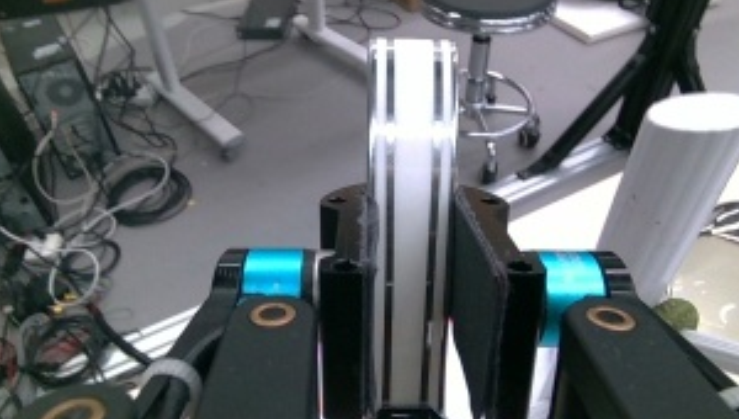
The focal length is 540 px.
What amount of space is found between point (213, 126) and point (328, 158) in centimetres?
35.4

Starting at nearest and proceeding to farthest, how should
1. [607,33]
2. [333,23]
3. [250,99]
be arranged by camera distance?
1. [250,99]
2. [607,33]
3. [333,23]

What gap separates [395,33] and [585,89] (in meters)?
0.746

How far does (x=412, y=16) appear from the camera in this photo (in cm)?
217.6

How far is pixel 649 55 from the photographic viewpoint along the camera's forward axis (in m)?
1.305

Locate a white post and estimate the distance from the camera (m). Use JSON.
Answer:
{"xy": [686, 191], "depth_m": 0.115}

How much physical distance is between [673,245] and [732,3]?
260.2cm

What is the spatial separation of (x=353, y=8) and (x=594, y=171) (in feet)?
4.218

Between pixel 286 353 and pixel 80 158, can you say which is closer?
pixel 286 353

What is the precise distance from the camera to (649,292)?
13.1 cm

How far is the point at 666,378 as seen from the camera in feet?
0.191

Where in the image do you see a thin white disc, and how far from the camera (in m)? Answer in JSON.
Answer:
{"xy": [407, 218], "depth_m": 0.095}

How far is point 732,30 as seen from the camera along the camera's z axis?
1998 mm

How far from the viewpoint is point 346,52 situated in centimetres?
185.7

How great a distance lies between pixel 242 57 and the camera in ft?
6.451

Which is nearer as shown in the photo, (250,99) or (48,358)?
(48,358)

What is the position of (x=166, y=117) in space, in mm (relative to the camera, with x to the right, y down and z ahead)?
(-651, -296, 1693)

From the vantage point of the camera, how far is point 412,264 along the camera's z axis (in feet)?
0.307

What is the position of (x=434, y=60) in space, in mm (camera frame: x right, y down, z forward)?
(12, -27, 95)
